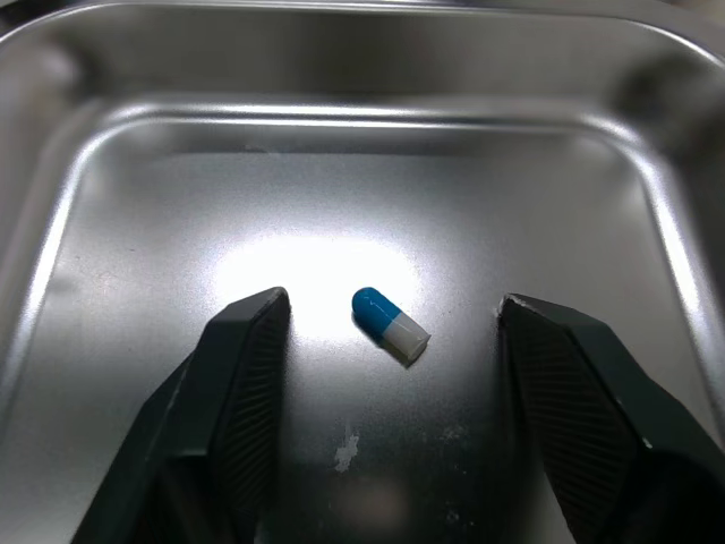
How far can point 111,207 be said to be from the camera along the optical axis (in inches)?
4.60

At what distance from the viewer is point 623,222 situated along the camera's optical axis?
120 millimetres

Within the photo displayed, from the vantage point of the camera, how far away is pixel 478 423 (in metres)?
0.096

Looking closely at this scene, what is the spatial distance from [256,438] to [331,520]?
2.5 centimetres

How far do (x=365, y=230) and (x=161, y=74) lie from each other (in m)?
0.072

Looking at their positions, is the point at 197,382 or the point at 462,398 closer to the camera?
the point at 197,382

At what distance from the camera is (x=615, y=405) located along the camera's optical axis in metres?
0.060

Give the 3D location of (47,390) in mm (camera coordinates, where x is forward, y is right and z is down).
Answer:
(96, -70, 25)

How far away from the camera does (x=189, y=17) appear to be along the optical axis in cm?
11.1

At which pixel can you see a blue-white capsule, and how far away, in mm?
(390, 322), 101 mm

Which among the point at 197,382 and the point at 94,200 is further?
the point at 94,200

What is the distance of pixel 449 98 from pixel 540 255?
0.053m

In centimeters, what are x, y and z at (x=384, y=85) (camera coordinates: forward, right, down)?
(12.5, 0.6, -5.3)

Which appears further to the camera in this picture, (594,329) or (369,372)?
(369,372)

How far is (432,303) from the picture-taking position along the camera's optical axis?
0.108 metres

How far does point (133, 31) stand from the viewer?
0.113 m

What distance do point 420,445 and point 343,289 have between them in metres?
0.040

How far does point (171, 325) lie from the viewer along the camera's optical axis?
0.337 ft
